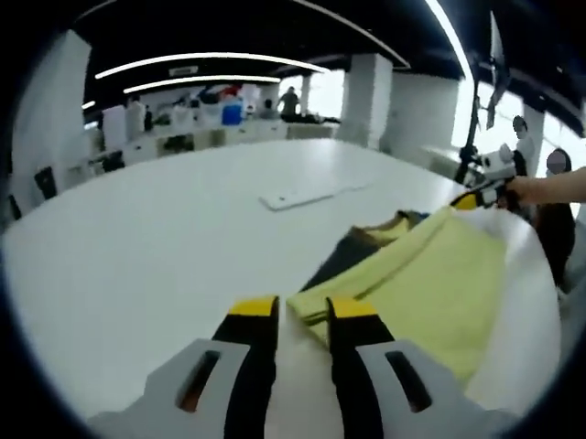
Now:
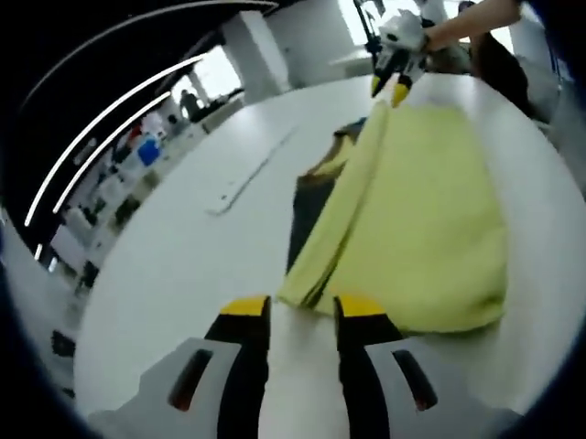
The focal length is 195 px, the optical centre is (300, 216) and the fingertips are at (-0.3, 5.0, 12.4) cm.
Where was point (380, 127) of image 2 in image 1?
[436, 227]
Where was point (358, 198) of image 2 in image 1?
[390, 270]
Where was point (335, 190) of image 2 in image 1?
[376, 255]
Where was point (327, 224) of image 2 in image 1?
[358, 274]
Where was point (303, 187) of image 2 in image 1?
[353, 236]
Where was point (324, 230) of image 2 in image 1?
[352, 277]
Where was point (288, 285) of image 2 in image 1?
[299, 298]
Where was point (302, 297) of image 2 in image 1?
[309, 313]
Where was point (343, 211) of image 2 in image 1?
[374, 273]
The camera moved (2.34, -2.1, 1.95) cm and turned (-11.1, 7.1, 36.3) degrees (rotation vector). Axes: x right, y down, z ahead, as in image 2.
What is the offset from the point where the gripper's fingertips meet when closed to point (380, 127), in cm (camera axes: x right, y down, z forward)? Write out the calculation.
In image 1: (436, 227)
Lens distortion: too large to triangulate
Depth ≈ 26.2 cm
Right of the camera ≈ 12.4 cm
Down from the camera ≈ -13.7 cm
Offset = (right, down, depth) - fingertips = (12.4, -13.7, 26.2) - (-0.3, 5.0, 12.4) = (12.7, -18.7, 13.8) cm
Between the fingers? no
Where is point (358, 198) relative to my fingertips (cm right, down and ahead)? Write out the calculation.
In image 1: (390, 270)
Lens distortion: small
With the camera's turn undone = (390, 270) rotated by (11.1, -7.1, -36.3) degrees = (365, 179)
Disparity in y = 179 - 198 = -19 px
Pixels from centre = 179 - 216 = -37 px
Depth = (focal length * move down - pixels from centre * move ahead) / disparity = (195 * (-2.1) - (-37) * 1.95) / (-19) = (-409.5 - (-72.15)) / (-19) = -337.35 / (-19) = 17.8 cm
Right of the camera ≈ 5.5 cm
Down from the camera ≈ -1.7 cm
Offset = (right, down, depth) - fingertips = (5.5, -1.7, 17.8) - (-0.3, 5.0, 12.4) = (5.8, -6.7, 5.4) cm
Between the fingers? no
